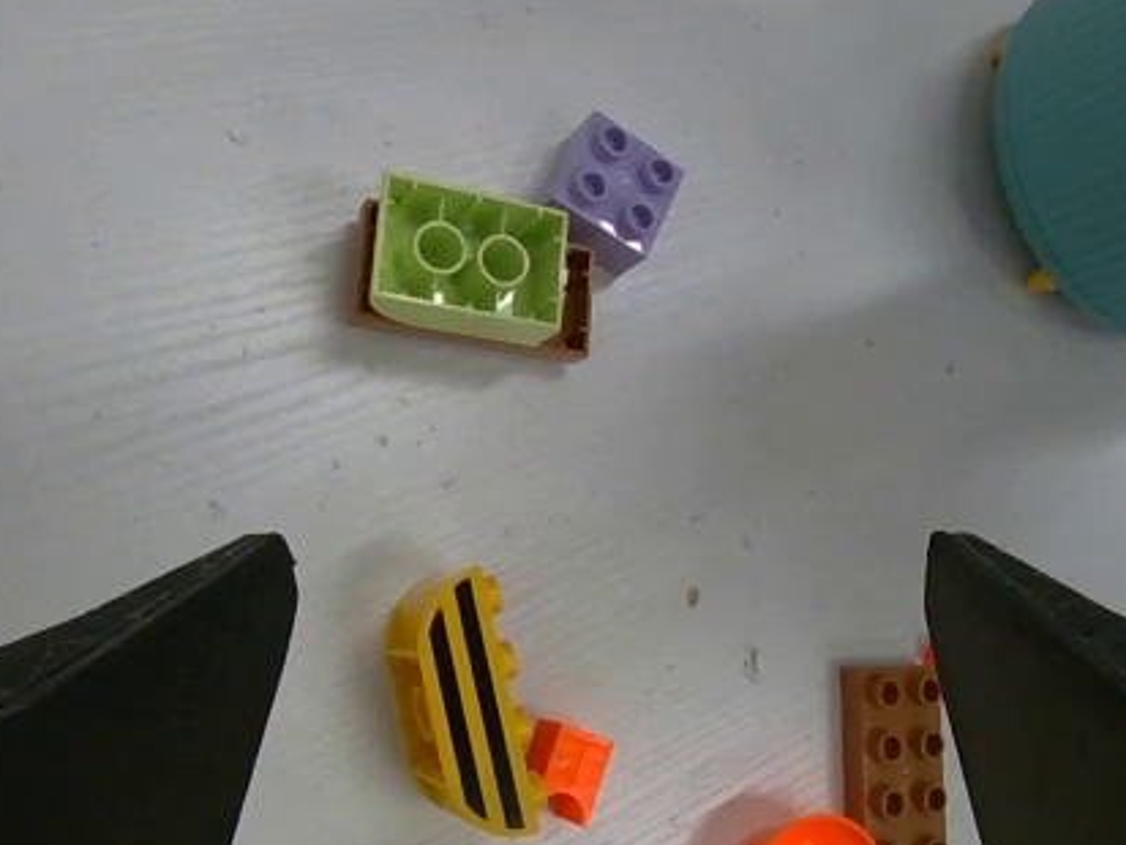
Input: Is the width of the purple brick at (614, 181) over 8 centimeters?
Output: no
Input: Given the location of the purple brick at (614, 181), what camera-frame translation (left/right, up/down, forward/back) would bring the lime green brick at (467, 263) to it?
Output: 3.6 centimeters right, 2.8 centimeters up, 3.1 centimeters forward
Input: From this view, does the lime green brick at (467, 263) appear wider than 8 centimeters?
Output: no
